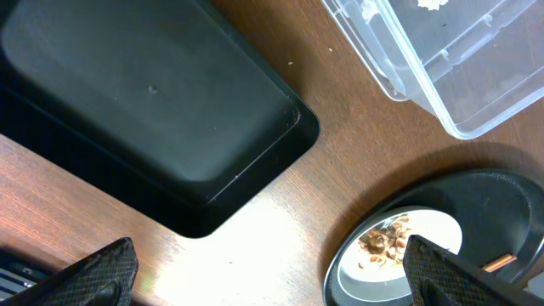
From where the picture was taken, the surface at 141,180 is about 30 centimetres away.
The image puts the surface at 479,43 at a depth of 27 centimetres.
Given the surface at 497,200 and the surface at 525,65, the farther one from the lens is the surface at 497,200.
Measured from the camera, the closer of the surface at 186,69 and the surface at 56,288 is the surface at 56,288.
